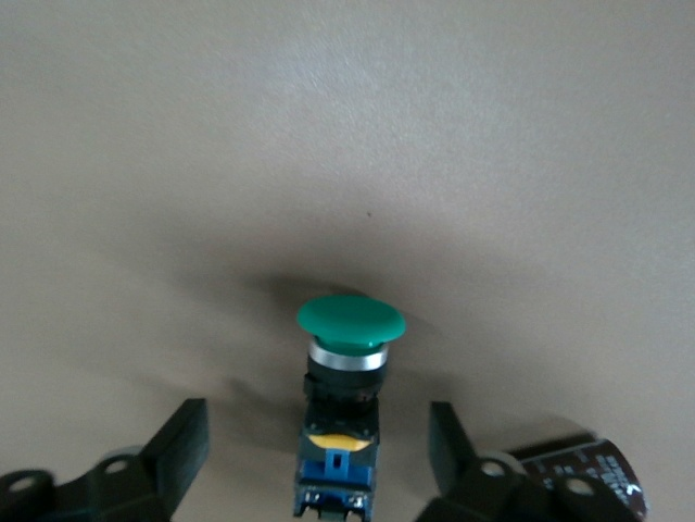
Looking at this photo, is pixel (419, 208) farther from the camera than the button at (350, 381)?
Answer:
yep
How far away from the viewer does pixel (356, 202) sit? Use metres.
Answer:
0.161m
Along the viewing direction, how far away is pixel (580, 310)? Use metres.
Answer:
0.166m
